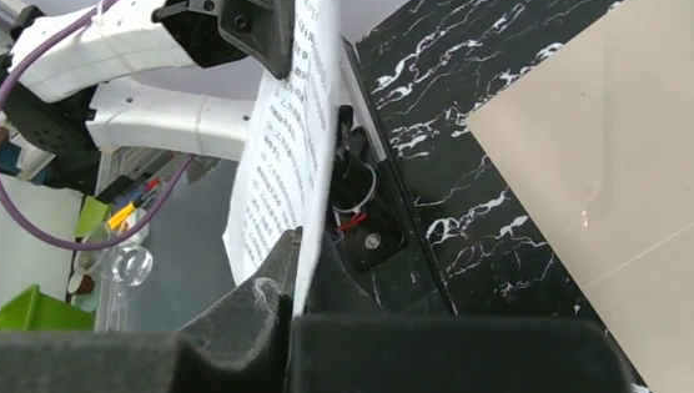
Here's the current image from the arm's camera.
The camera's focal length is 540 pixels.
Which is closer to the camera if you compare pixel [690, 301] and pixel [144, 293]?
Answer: Pixel [690, 301]
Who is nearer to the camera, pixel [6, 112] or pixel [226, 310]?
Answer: Pixel [226, 310]
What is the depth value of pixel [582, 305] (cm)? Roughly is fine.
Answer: 44 centimetres
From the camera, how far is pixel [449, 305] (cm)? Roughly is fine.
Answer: 52 centimetres
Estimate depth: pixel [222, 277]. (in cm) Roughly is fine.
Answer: 74 centimetres
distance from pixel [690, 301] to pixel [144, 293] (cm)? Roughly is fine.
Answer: 73 centimetres
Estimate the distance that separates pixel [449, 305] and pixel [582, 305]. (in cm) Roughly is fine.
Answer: 12 centimetres
